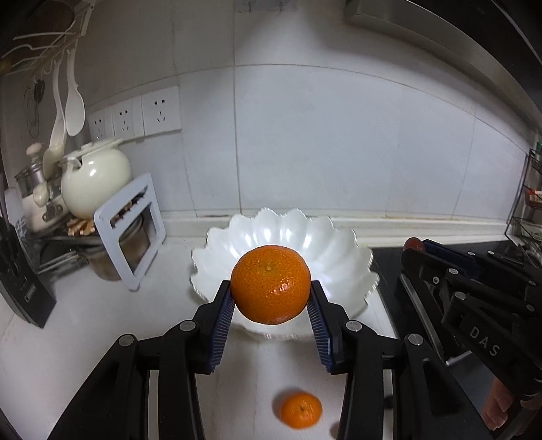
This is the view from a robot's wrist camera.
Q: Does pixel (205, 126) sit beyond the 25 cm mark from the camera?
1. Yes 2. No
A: 1
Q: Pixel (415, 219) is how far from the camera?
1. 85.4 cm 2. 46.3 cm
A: 2
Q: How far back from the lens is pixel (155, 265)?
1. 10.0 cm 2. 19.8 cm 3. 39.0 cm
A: 3
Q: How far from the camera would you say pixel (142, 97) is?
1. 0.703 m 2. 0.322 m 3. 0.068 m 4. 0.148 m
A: 2
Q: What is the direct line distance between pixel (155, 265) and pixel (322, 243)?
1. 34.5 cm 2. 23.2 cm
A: 1
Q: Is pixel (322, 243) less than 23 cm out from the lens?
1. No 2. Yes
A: 1
